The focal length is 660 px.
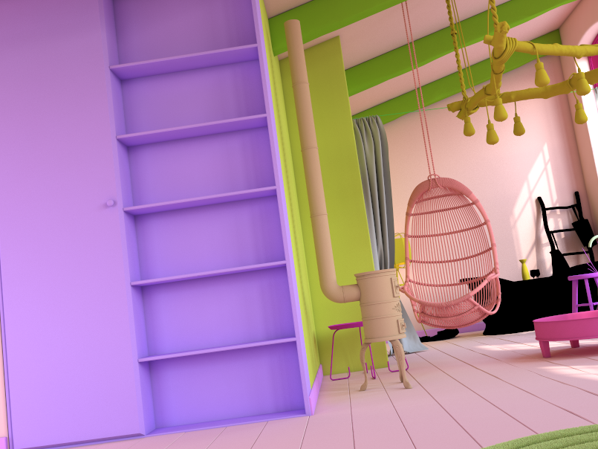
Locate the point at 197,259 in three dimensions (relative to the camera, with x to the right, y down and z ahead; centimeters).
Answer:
(-66, 23, 432)

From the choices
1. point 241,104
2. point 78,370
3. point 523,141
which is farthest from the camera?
point 523,141

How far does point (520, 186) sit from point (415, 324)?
2495 millimetres

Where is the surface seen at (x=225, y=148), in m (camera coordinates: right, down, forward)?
(-0.49, -0.51, 4.40)

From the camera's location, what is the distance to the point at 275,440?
131 inches

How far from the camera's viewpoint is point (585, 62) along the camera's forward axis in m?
9.12

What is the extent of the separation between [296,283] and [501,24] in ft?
7.30

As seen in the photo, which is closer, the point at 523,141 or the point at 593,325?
the point at 593,325

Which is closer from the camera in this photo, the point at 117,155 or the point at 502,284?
the point at 117,155

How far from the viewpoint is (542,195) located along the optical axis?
9.40m

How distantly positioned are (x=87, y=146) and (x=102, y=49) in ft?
2.13

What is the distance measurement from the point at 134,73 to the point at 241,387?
2.19 meters

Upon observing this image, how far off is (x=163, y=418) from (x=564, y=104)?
7.72m

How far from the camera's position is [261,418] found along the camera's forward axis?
4.04 metres

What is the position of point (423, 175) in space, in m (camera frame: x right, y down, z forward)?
(1.80, -0.72, 9.55)

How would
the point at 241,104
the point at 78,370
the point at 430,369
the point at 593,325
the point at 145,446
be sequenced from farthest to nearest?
the point at 430,369 → the point at 593,325 → the point at 241,104 → the point at 78,370 → the point at 145,446

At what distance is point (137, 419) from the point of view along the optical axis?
13.0 feet

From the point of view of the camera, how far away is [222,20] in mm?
4512

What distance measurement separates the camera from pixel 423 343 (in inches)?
331

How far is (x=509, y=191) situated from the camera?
944 centimetres

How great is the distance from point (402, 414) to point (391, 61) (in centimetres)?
492

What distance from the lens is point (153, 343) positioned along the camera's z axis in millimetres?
4276
